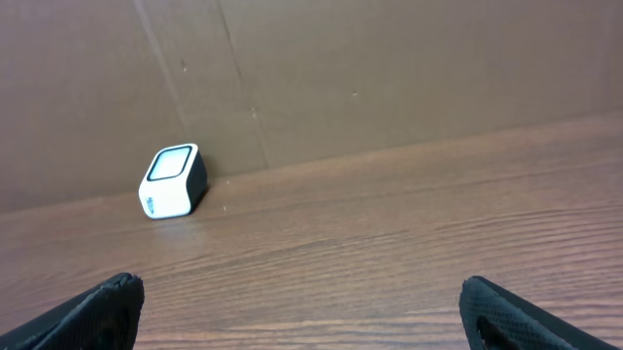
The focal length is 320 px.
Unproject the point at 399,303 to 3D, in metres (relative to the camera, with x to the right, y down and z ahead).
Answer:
(0.083, 0.121, 0.303)

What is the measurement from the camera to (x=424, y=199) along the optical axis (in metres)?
0.45

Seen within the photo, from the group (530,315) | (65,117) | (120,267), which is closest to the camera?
(530,315)

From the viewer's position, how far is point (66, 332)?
0.216 ft

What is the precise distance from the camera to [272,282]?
36.5 centimetres

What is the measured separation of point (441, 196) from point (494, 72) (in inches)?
10.63

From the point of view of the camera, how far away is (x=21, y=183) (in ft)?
2.43

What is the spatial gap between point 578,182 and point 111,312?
509 millimetres

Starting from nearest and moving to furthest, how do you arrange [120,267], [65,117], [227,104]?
1. [120,267]
2. [227,104]
3. [65,117]

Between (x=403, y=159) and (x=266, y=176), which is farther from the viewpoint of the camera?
(x=266, y=176)

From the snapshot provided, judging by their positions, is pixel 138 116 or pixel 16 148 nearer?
pixel 138 116

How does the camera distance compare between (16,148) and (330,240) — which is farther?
(16,148)

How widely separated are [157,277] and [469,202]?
419mm

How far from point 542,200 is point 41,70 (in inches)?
34.21

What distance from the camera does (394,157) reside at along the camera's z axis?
582 mm

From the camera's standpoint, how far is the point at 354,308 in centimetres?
30.9

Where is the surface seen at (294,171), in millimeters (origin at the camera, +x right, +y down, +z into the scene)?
(-33, -8, 621)

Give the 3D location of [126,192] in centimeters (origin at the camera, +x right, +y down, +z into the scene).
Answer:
(-41.2, 4.0, 70.8)

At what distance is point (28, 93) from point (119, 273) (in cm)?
47.3

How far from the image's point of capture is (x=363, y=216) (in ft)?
1.45

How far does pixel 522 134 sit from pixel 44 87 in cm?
90.9

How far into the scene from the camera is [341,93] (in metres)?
0.59

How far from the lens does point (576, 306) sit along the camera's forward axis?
26.5 cm
